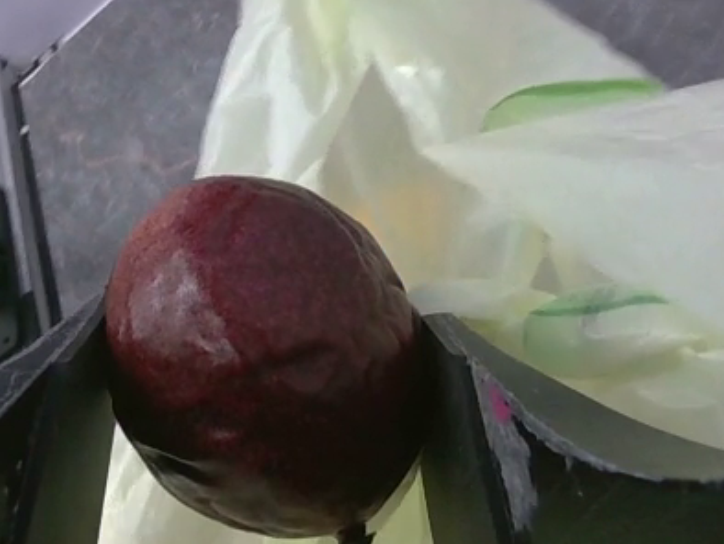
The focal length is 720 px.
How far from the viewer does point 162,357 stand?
11.3 cm

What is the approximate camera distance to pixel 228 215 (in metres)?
0.120

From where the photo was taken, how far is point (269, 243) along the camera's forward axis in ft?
0.385

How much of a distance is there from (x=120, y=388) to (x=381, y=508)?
0.165 ft

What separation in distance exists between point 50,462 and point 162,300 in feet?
0.105

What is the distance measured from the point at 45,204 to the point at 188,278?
2.026 ft

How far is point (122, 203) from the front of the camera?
0.611 m

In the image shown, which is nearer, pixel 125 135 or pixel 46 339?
pixel 46 339

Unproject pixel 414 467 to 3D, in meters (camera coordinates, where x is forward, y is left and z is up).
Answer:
(0.133, -0.009, -0.035)

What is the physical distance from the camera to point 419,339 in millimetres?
130

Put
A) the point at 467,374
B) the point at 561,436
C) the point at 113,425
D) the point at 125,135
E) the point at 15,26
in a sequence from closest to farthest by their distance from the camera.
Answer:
the point at 561,436 < the point at 467,374 < the point at 113,425 < the point at 125,135 < the point at 15,26

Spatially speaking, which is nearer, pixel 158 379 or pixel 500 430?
pixel 500 430

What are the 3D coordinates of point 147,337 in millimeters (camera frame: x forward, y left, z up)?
(114, 35, -11)

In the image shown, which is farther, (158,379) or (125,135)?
(125,135)

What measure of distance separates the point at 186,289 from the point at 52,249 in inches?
22.89

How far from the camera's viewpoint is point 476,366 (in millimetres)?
106

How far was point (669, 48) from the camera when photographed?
0.434 meters

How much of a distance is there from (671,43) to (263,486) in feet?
1.348

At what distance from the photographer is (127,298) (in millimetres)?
119

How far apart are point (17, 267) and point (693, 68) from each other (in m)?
0.562

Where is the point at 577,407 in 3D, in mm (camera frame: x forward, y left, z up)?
(93, -26, -16)

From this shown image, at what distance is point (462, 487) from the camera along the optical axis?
108 mm

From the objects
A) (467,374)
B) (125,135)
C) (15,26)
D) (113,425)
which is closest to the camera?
(467,374)
